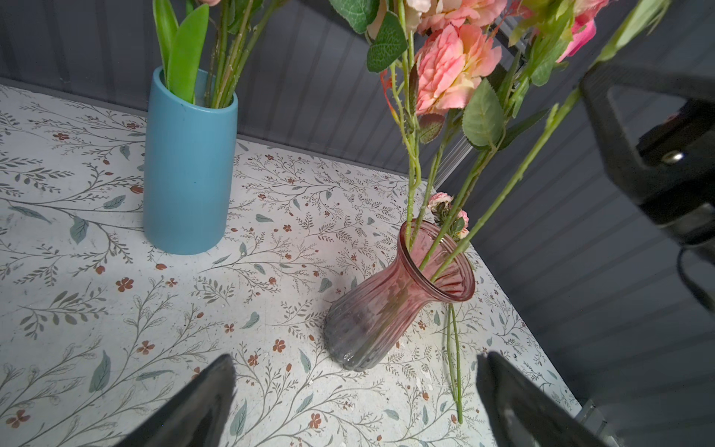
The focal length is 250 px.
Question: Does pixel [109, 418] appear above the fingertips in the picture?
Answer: no

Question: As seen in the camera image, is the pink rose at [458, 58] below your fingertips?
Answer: no

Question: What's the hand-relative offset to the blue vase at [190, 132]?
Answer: 0.156 m left; 0.054 m up; 0.189 m forward

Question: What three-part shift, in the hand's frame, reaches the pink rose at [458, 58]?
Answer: 0.081 m right; 0.108 m up; 0.167 m forward

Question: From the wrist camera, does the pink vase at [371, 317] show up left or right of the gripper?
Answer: right

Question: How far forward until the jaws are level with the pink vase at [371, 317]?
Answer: 0.164 m

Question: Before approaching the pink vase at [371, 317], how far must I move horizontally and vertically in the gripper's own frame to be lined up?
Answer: 0.019 m right; 0.144 m down

